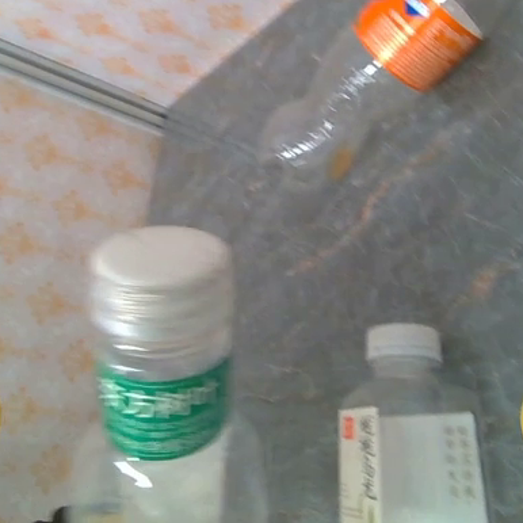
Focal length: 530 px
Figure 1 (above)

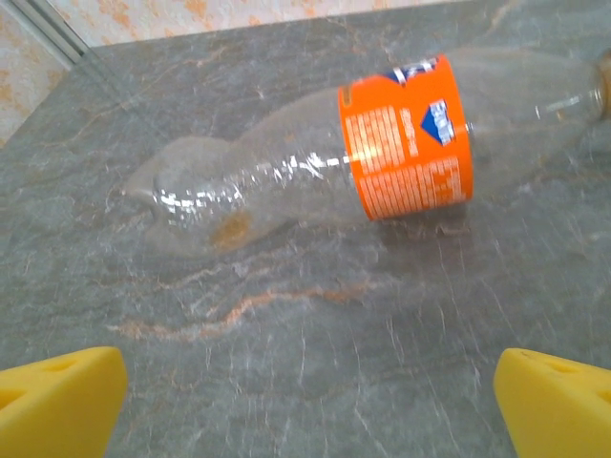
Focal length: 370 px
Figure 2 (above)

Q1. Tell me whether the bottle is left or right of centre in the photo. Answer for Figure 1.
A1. right

